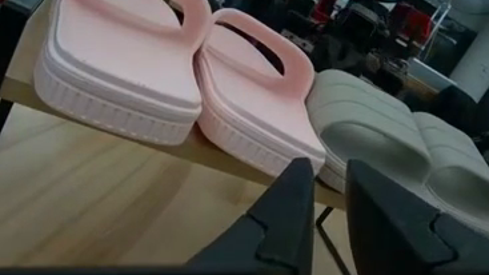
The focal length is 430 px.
<question>How far should you strafe to line up with the pink slide at (253, 120)?
A. 1.3 in to the left
B. 1.3 in to the right</question>
<answer>A.</answer>
<question>With 7 in more along my pointing direction, would I still be short of the pink slide at (253, 120)?
A. No
B. Yes</question>
<answer>A.</answer>
